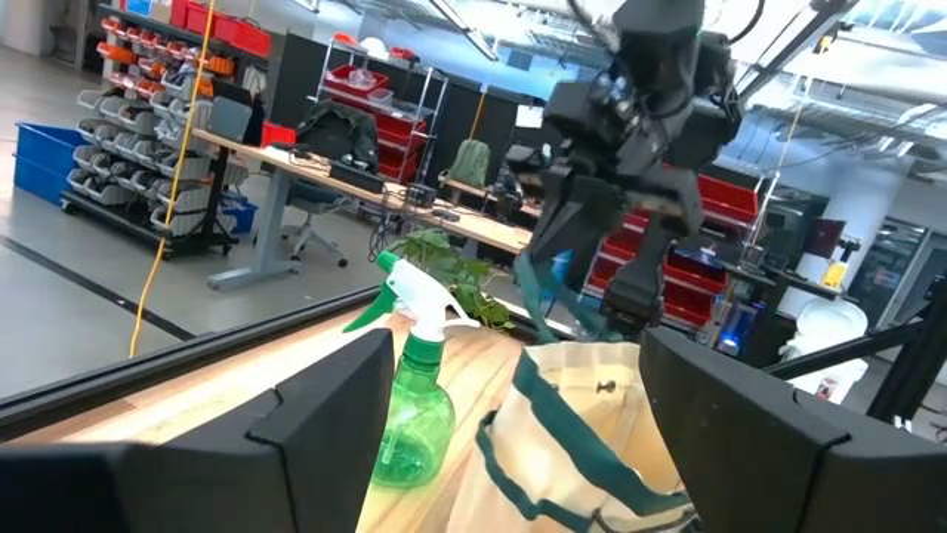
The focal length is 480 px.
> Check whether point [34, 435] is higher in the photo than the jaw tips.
No.
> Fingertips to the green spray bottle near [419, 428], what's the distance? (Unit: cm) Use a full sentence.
The green spray bottle sits 28.3cm from the gripper's fingertips.
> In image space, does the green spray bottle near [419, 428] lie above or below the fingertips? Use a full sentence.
In the photo, the green spray bottle near [419, 428] is below the fingertips.
